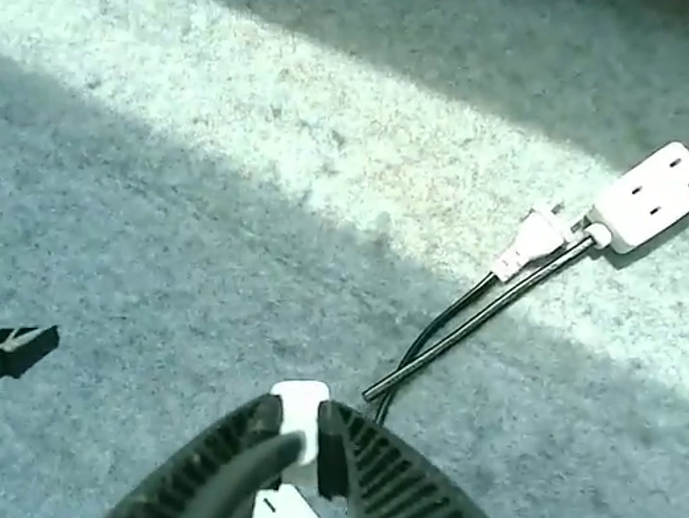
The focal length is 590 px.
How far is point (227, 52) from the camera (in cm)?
31.2
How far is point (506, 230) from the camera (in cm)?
28.4
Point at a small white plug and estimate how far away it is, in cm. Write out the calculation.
Location: (541, 235)
Edge pixels: (498, 278), (557, 219)
Apparent size = sqrt((557 - 498)**2 + (278 - 219)**2) = 83 px
Actual size ~ 3.8 cm
Distance from the camera = focal length * actual size / apparent size = 590 * 3.8 / 83 = 27.0 cm
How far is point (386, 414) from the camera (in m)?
0.267
